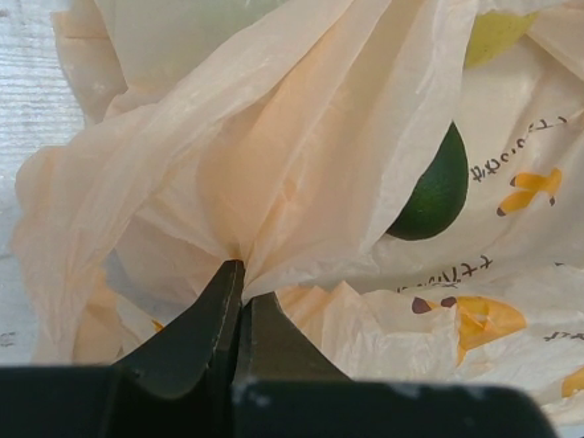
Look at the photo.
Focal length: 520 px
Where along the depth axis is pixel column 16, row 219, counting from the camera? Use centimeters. 20.6 centimeters
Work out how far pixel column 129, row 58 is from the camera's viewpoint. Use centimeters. 21.6 centimeters
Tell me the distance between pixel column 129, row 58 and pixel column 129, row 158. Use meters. 0.084 meters
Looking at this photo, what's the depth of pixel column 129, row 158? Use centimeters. 15.1 centimeters
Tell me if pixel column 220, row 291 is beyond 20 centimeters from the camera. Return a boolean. False
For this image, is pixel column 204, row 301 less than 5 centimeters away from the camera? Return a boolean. False
